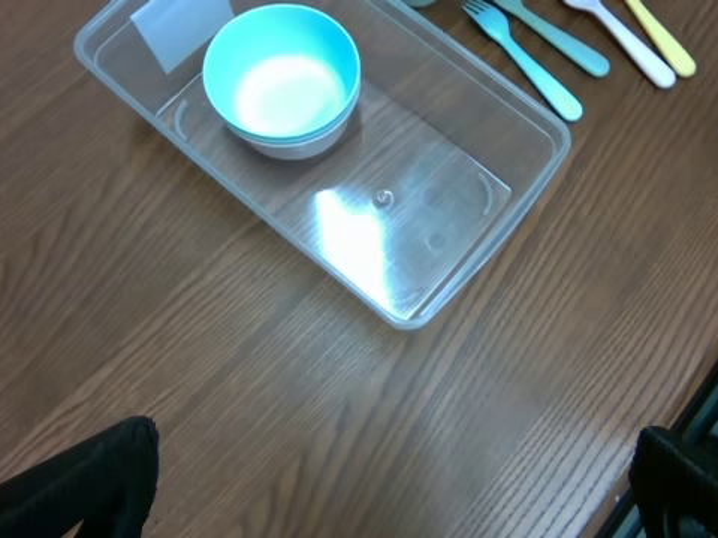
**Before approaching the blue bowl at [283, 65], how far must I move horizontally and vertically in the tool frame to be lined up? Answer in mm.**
To center the blue bowl at [283, 65] on the tool axis, the gripper moves 99 millimetres to the left and 47 millimetres up.

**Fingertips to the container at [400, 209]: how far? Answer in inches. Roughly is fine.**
Around 13 inches to the container at [400, 209].

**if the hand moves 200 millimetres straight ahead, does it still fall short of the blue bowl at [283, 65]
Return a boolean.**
true

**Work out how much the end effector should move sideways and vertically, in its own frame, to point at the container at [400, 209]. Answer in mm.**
Go 3 millimetres to the right and 65 millimetres down.

